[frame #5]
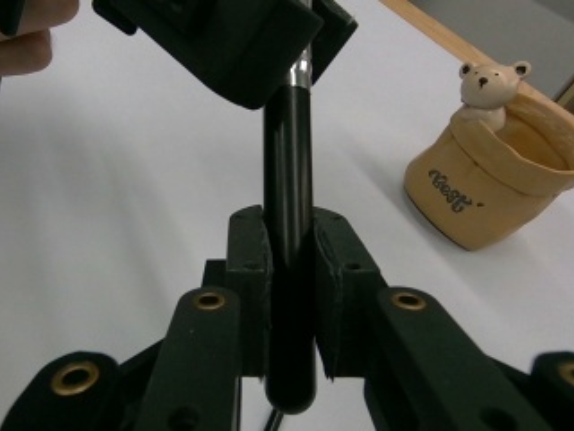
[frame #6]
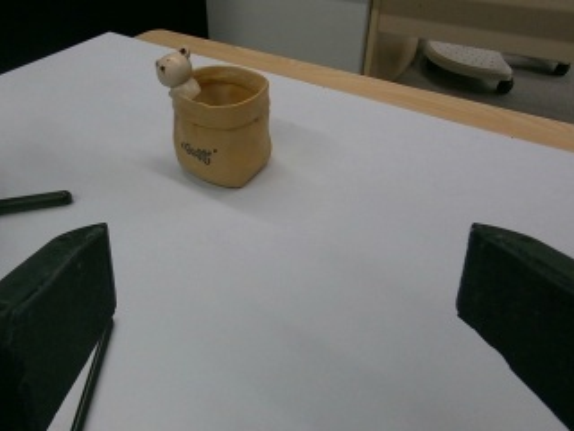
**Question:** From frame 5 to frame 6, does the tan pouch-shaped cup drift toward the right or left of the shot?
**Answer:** left

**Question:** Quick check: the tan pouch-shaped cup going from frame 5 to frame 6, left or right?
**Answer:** left

